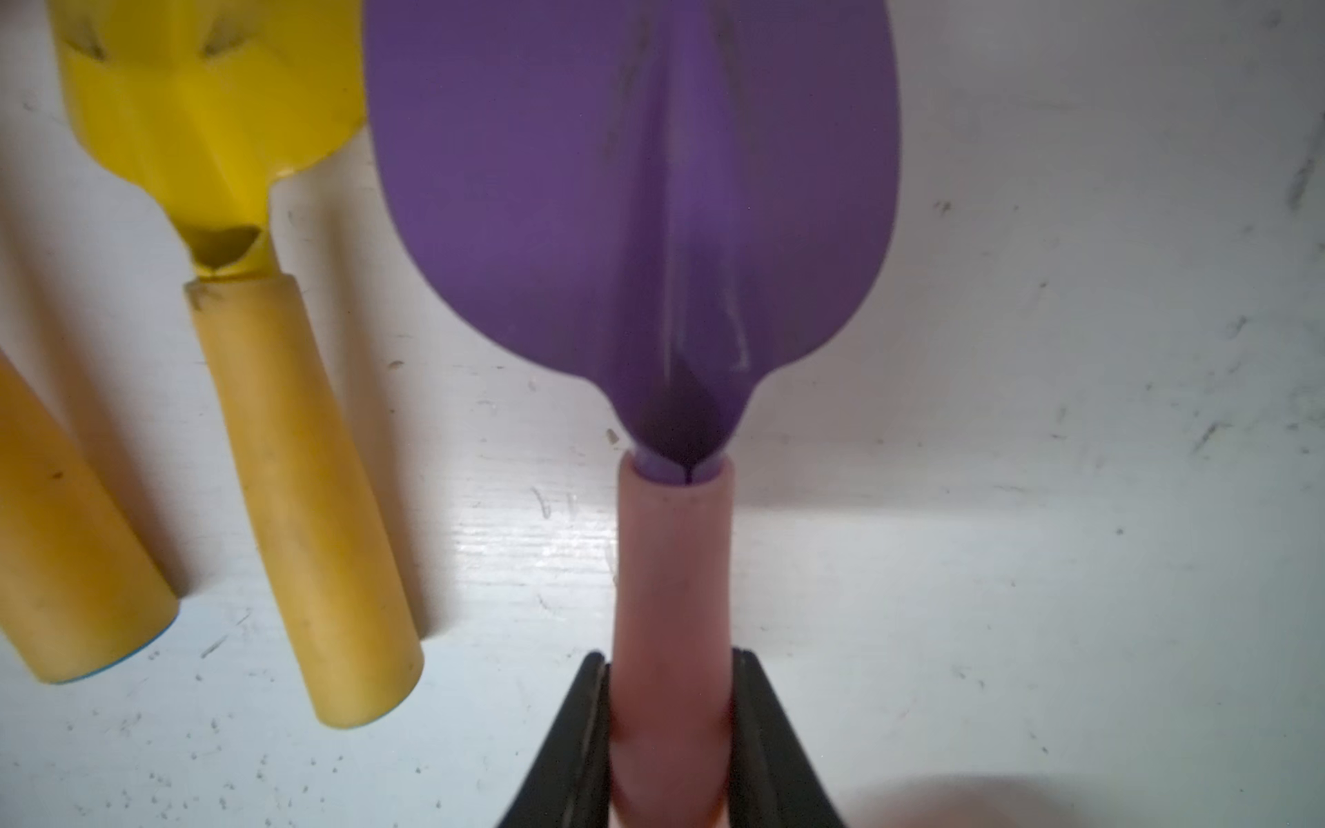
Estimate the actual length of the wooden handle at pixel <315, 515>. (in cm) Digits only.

9.6

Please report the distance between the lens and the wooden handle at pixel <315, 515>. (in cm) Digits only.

9.8

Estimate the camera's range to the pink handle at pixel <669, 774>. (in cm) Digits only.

7.4

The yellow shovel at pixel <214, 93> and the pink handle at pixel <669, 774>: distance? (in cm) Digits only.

12.8

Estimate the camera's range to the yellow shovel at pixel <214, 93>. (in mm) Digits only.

77

